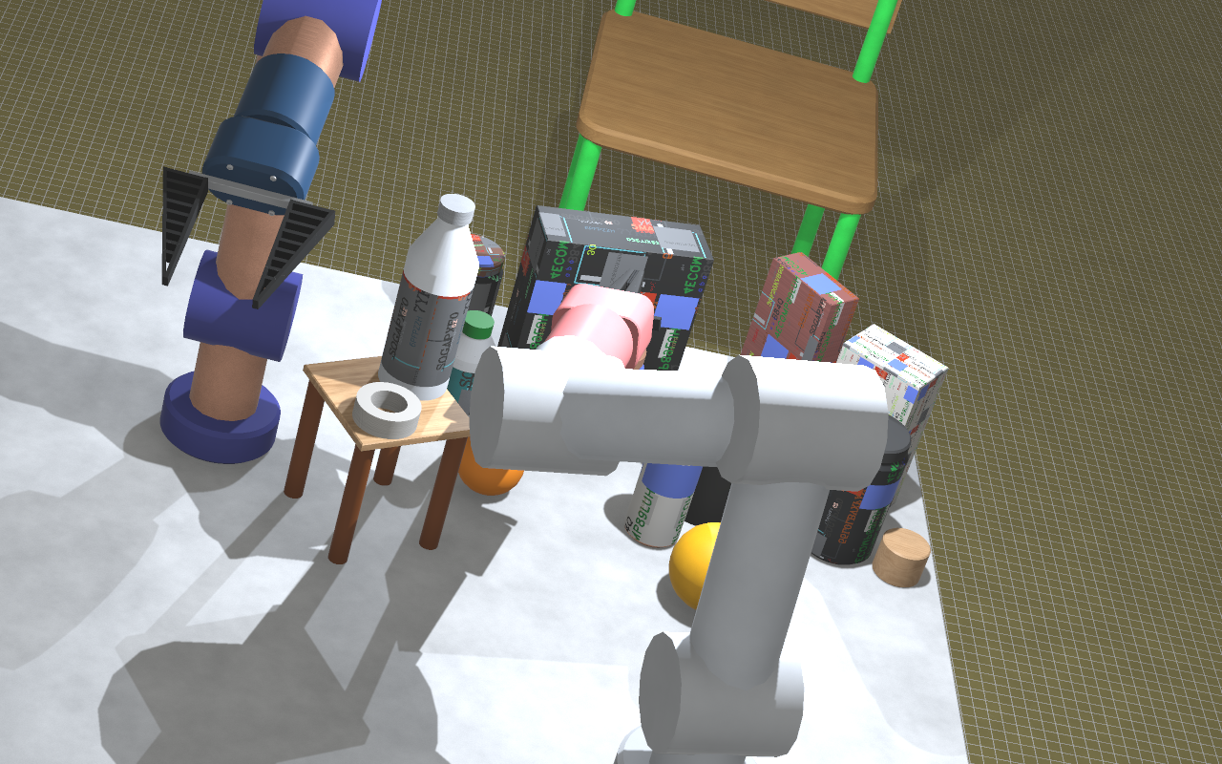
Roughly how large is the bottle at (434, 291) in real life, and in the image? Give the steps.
Physical span ≈ 18.2 cm
Opposite edges: (409, 389), (460, 194)
Apparent span = √((460 - 409)² + (389 - 194)²) = 202 px
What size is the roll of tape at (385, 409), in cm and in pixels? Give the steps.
Physical span ≈ 5.5 cm
Opposite edges: (355, 402), (418, 418)
Apparent span = √((418 - 355)² + (418 - 402)²) = 65 px
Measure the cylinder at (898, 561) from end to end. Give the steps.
Physical span ≈ 5.5 cm
Opposite edges: (890, 583), (911, 531)
Apparent span = √((911 - 890)² + (583 - 531)²) = 56 px
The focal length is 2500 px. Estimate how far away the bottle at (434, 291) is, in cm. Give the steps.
Depth = focal length × physical span / apparent span = 2500 × 18.2 / 202 = 225.2 cm
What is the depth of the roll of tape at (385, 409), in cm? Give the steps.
Depth = focal length × physical span / apparent span = 2500 × 5.5 / 65 = 211.5 cm
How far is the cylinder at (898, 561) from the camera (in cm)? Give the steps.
Depth = focal length × physical span / apparent span = 2500 × 5.5 / 56 = 245.5 cm
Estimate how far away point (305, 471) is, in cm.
223.2
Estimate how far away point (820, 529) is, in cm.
235.4
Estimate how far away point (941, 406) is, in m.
4.019
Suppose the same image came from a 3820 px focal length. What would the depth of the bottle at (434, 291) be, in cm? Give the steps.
Depth = focal length × physical span / apparent span = 3820 × 18.2 / 202 = 344.2 cm
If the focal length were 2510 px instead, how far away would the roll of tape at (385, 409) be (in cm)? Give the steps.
Depth = focal length × physical span / apparent span = 2510 × 5.5 / 65 = 212.4 cm
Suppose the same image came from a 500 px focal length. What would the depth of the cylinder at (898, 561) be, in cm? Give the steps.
Depth = focal length × physical span / apparent span = 500 × 5.5 / 56 = 49.1 cm
